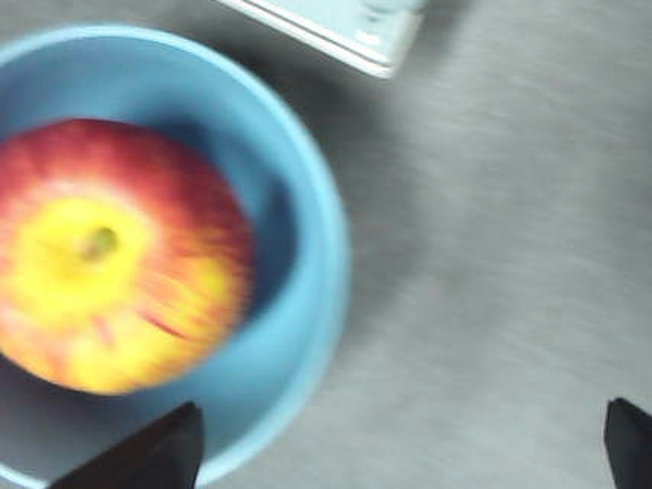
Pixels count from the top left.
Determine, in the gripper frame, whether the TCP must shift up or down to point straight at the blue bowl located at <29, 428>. down
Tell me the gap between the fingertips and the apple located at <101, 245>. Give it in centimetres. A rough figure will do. about 9 centimetres
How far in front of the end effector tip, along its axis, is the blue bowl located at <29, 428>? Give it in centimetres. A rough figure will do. about 6 centimetres
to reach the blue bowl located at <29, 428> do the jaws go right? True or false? false
